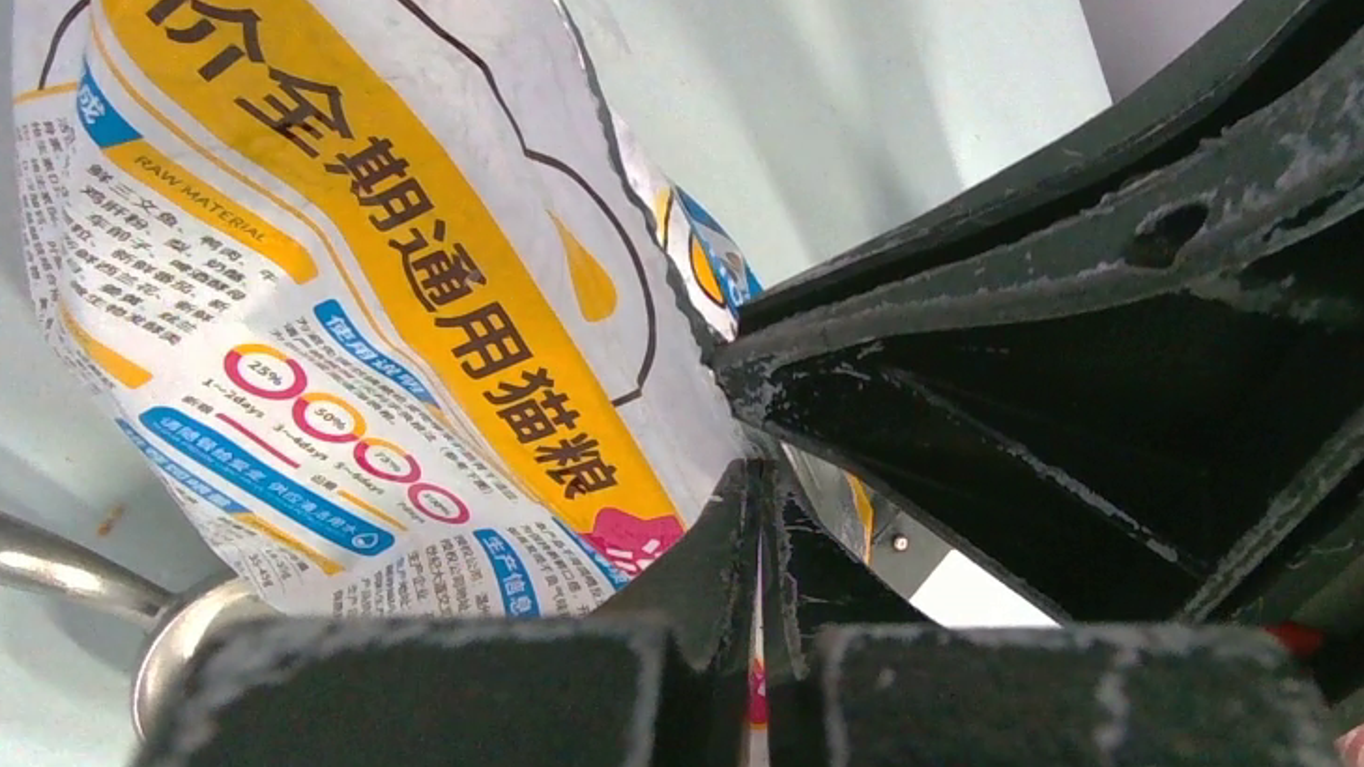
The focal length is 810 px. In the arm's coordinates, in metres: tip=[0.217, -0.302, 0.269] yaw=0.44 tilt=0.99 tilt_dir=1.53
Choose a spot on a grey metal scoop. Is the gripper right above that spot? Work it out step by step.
Grey metal scoop: pixel (23, 560)
Spot straight below the gripper: (431, 399)
Gap right in the picture ≈ -0.133 m
Gap up in the picture ≈ -0.043 m
Picture right, in the arm's axes = (cos(yaw), sin(yaw)) = (cos(0.44), sin(0.44)) = (0.905, 0.426)
Picture up, in the arm's axes = (-sin(yaw), cos(yaw)) = (-0.426, 0.905)
Move = gap right × picture right + gap up × picture up = -0.133 × (0.905, 0.426) + (-0.043) × (-0.426, 0.905) = (-0.102, -0.096) m
Target = tip + move = (0.217, -0.302) + (-0.102, -0.096) = (0.115, -0.398) m
Distance to move = √((-0.102)² + (-0.096)²) = 0.140 m
Lined up (within 0.02 m)? 0.140 ≥ 0.02, so no
